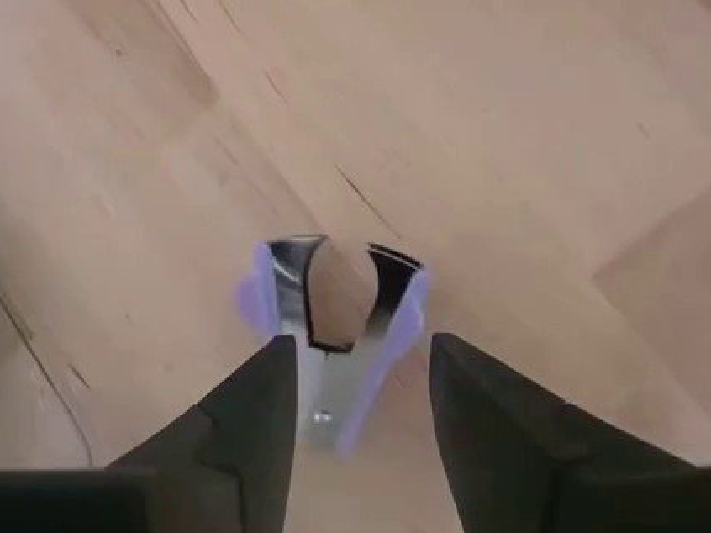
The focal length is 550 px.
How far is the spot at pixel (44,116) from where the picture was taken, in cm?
16.9 cm

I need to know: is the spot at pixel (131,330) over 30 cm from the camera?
Nope

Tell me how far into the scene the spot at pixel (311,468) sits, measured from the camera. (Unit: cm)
15.0 cm

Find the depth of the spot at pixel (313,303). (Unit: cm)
15.2 cm

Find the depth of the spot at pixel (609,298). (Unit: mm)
143 mm

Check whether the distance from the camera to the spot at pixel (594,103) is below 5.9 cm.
Nope

